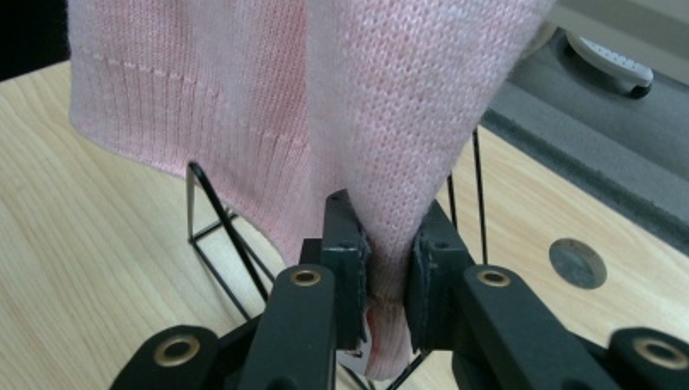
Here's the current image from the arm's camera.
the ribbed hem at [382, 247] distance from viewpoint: 3 in
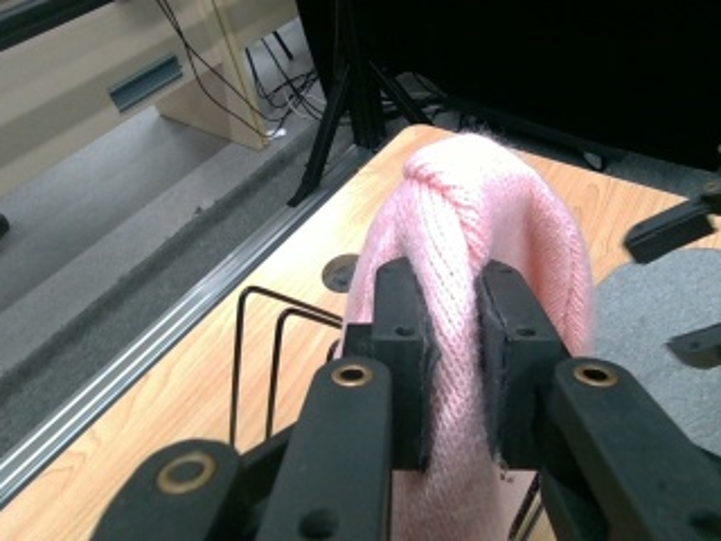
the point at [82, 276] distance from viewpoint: 55 in
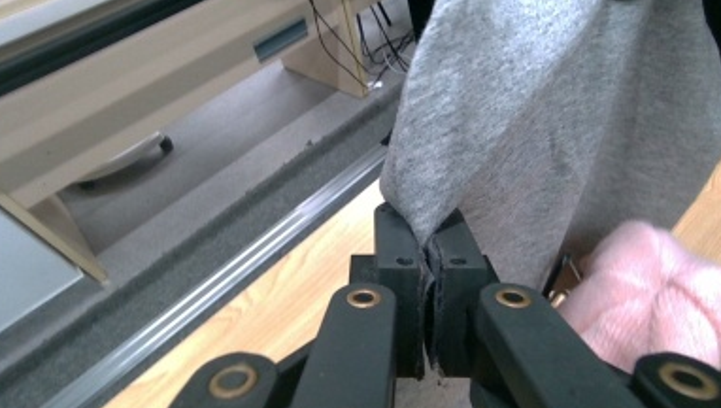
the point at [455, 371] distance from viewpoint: 3 in
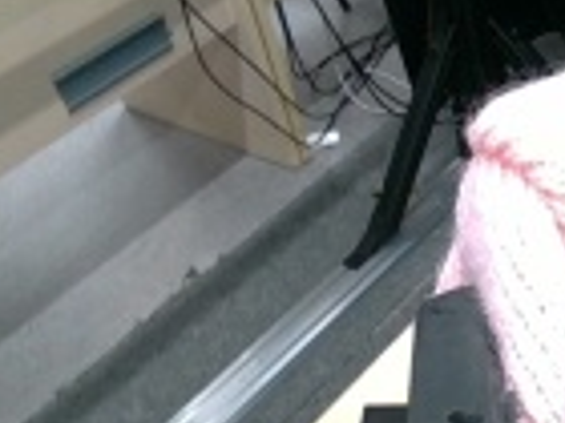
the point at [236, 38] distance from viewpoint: 64 in
